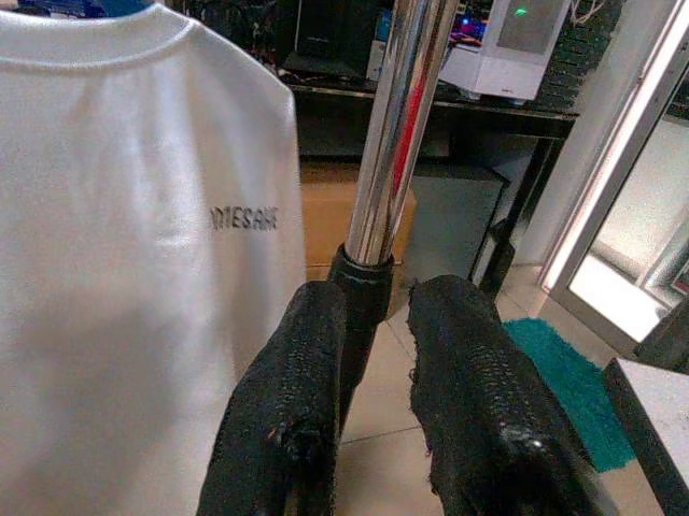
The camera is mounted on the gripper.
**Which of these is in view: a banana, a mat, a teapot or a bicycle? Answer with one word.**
Mat

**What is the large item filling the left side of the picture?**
It is a white shirt with dark lettering on it.

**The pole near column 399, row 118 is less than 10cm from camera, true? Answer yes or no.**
No.

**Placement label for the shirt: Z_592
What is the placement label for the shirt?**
The placement label for the shirt is Z_592.

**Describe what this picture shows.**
Two dark gripper fingers reach toward a shiny metal pole beside a hanging white shirt, with a desk, boxes and a teal mat on a tiled floor behind.

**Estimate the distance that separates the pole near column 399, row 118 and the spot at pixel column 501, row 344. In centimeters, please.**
12.3

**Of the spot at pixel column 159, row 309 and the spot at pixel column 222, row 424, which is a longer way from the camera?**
spot at pixel column 159, row 309

